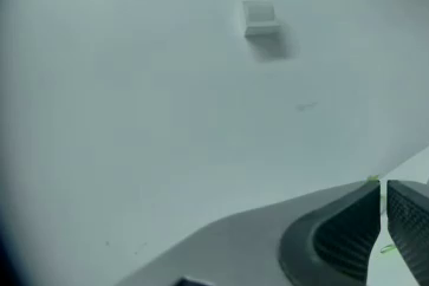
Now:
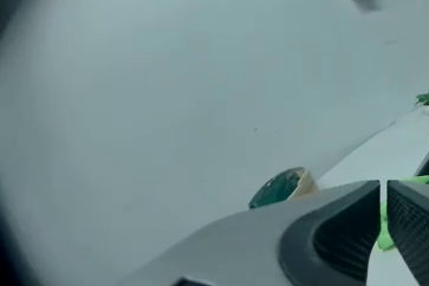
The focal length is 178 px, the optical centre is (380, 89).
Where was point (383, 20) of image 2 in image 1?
[295, 73]
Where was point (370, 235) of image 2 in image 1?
on the gripper
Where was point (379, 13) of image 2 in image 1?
[290, 63]
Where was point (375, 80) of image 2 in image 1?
[279, 171]
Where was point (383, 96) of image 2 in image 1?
[295, 193]
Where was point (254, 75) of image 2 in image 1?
out of view
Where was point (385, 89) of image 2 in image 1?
[298, 181]
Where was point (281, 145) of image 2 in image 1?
out of view
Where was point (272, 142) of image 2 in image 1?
out of view
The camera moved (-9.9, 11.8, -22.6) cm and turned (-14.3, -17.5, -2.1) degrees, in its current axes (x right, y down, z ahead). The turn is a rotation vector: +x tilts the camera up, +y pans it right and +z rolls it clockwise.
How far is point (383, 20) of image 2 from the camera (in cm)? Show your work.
Match in image 1: (295, 73)
Lens distortion: too large to triangulate
Depth by eye ≈ 72.1 cm
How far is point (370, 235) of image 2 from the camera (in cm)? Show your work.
Match in image 1: it moves with the camera, so can't triangulate
Depth by eye ≈ 8.4 cm
